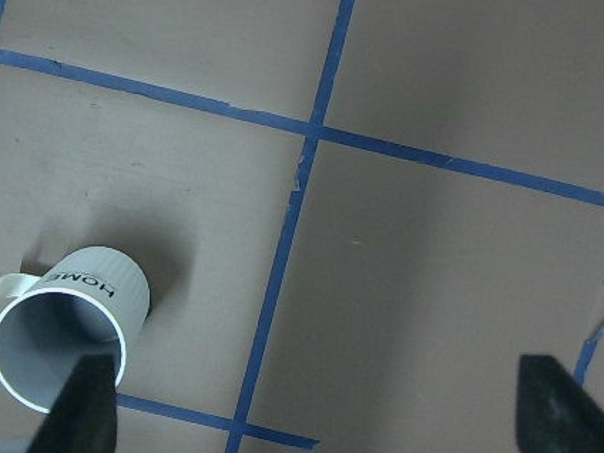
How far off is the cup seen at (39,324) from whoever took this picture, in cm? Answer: 46.8
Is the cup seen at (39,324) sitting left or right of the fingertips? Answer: left
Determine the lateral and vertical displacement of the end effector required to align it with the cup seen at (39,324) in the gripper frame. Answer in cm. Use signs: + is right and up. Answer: [-17.1, -11.1]
